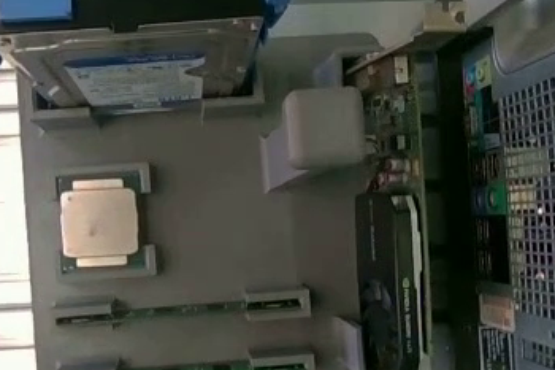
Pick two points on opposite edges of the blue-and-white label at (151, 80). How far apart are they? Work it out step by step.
Actual span ≈ 5.9 cm
Endpoints: (76, 85), (201, 77)
Span in pixels = sqrt((201 - 76)^2 + (85 - 77)^2) = 125 px
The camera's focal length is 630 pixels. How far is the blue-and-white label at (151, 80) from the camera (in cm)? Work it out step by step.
Depth = focal length * actual span / span in pixels = 630 * 5.9 / 125 = 29.7 cm
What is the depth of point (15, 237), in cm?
37.4
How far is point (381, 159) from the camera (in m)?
0.325
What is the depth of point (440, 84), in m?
0.367
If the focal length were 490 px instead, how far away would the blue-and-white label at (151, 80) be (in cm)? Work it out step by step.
Depth = focal length * actual span / span in pixels = 490 * 5.9 / 125 = 23.1 cm
